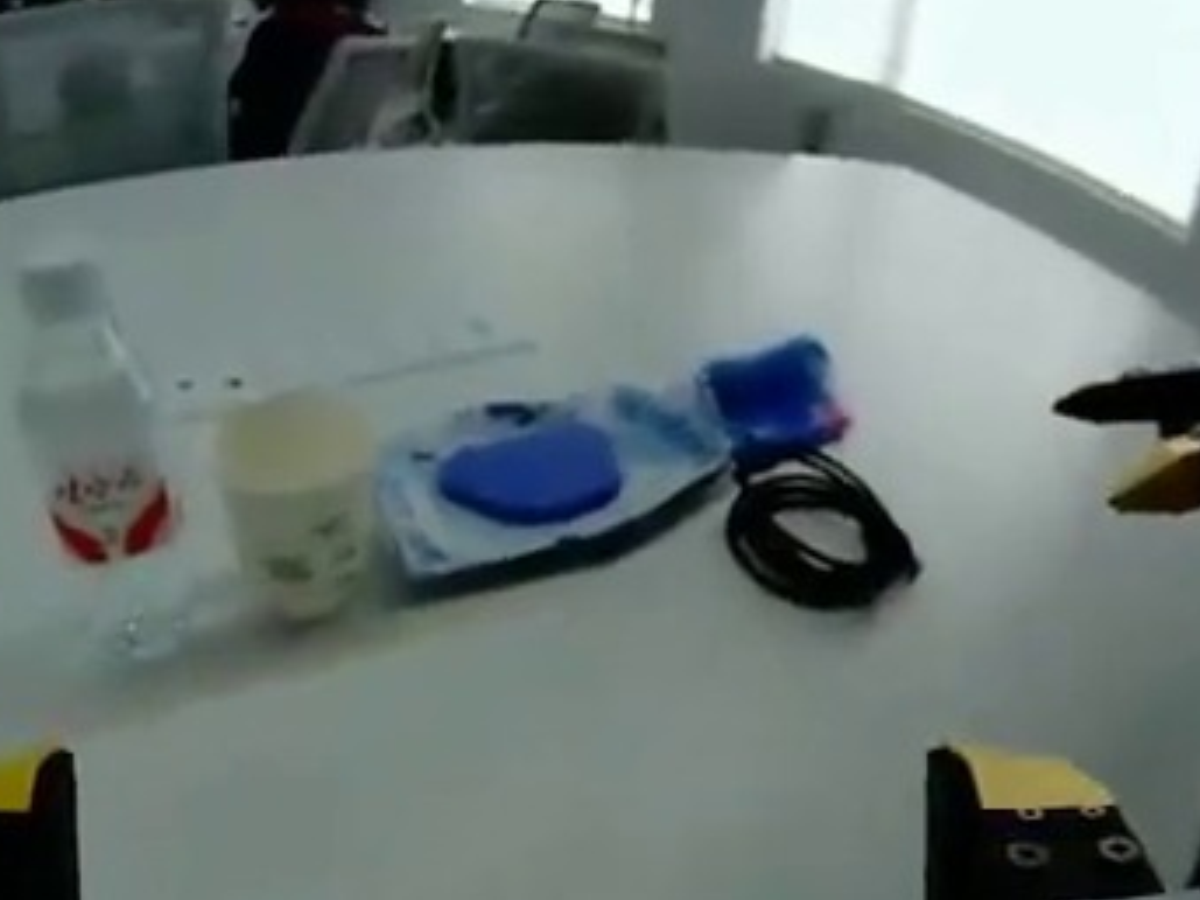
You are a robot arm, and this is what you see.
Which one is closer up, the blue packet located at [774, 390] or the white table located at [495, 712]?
white table
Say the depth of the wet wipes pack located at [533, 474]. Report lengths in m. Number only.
0.410
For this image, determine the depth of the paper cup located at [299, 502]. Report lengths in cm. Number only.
27.7
